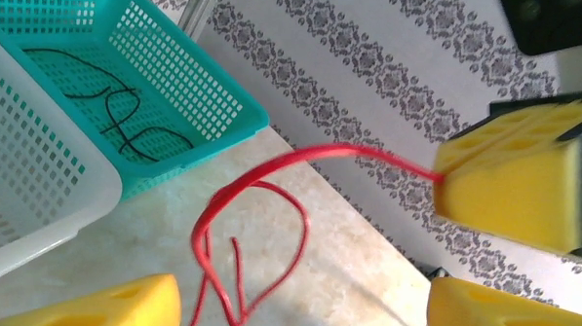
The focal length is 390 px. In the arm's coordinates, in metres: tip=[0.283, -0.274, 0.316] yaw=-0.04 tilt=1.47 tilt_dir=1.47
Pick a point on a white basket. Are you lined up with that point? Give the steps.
White basket: pixel (57, 184)
Spot straight below the gripper: below the image
Gap right in the image ≈ -0.115 m
Gap up in the image ≈ 0.212 m
Image right, in the arm's axes = (cos(yaw), sin(yaw)) = (cos(-0.04), sin(-0.04)) = (0.999, -0.040)
Image up, in the arm's axes = (-sin(yaw), cos(yaw)) = (0.040, 0.999)
Move = gap right × image right + gap up × image up = -0.115 × (0.999, -0.040) + 0.212 × (0.040, 0.999) = (-0.106, 0.216) m
New position = tip + move = (0.283, -0.274) + (-0.106, 0.216) = (0.177, -0.058) m
Length of the move = √((-0.106)² + 0.216²) = 0.241 m
Lined up (within 0.02 m)? 0.241 ≥ 0.02, so no
